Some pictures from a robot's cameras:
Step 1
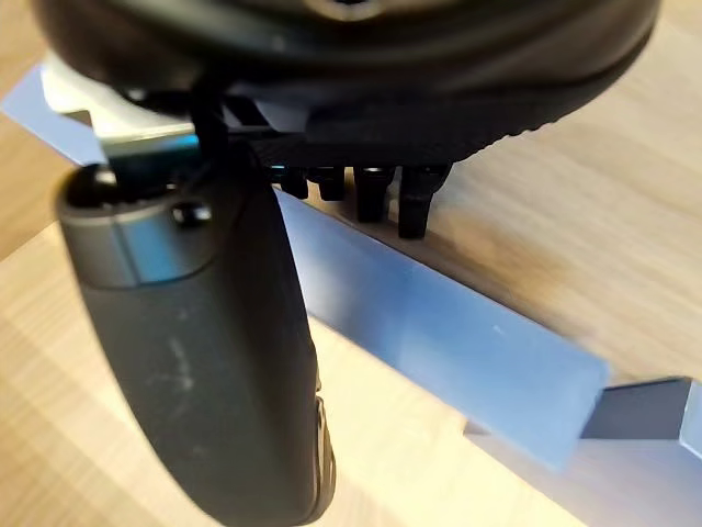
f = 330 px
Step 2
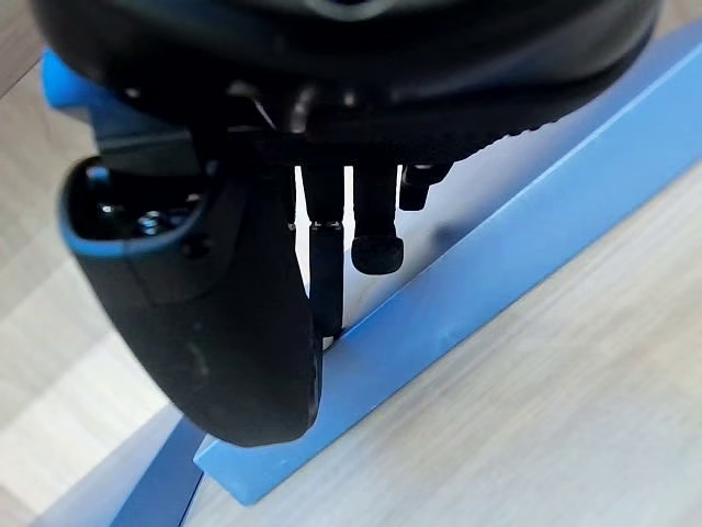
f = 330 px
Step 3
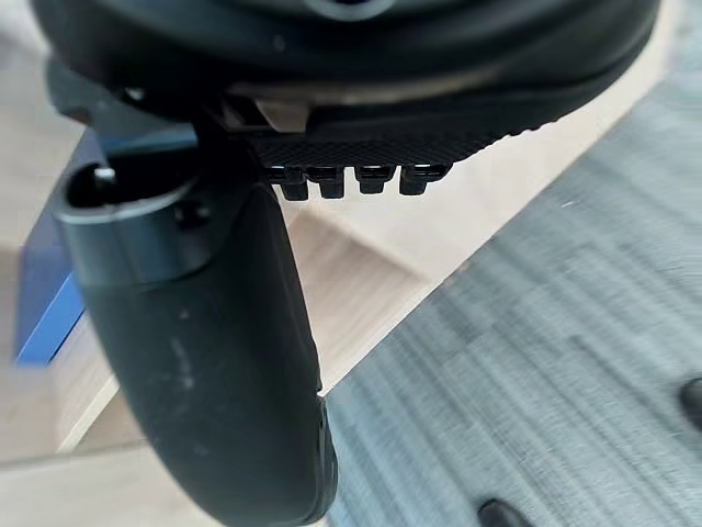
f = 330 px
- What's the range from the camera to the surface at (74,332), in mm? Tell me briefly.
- Somewhere near 426 mm.
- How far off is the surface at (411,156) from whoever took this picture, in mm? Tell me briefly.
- Looks like 77 mm.
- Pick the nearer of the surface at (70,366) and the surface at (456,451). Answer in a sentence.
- The surface at (70,366) is nearer.
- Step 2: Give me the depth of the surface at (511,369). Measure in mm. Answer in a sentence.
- I'd estimate 96 mm.
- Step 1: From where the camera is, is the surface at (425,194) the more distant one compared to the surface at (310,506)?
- Yes.
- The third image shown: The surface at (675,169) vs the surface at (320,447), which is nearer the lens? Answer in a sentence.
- The surface at (320,447) is closer.
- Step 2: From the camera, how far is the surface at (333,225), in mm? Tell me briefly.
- 125 mm or so.
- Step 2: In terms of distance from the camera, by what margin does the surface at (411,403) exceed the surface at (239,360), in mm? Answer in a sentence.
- The surface at (411,403) is farther by 53 mm.
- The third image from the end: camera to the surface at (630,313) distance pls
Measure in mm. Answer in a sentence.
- The depth is 129 mm.
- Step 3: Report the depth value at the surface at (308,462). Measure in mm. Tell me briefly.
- Depth: 78 mm.
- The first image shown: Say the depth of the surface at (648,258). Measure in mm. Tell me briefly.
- 116 mm from the camera.
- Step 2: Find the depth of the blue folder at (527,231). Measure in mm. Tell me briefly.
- Roughly 115 mm.
